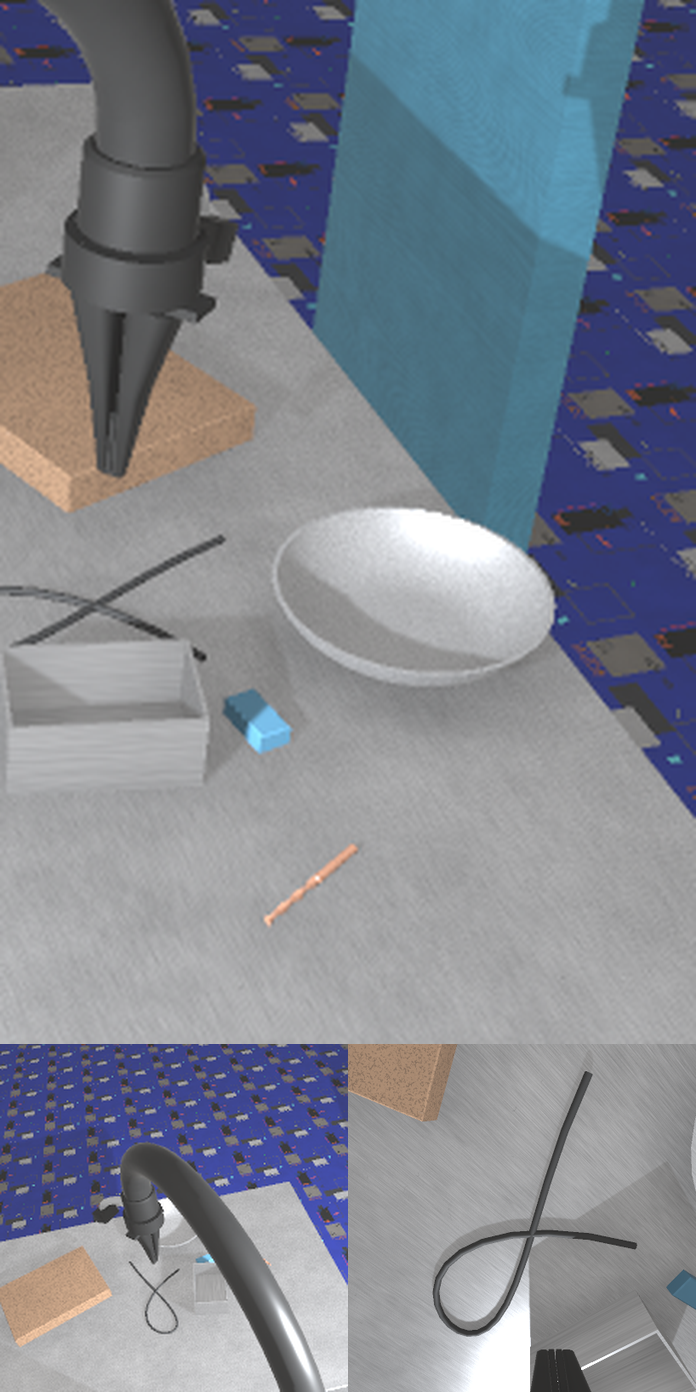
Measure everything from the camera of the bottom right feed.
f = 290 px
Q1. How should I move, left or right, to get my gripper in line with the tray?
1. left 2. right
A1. 2. right

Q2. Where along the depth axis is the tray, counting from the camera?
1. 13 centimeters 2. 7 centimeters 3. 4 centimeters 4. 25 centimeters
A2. 4. 25 centimeters

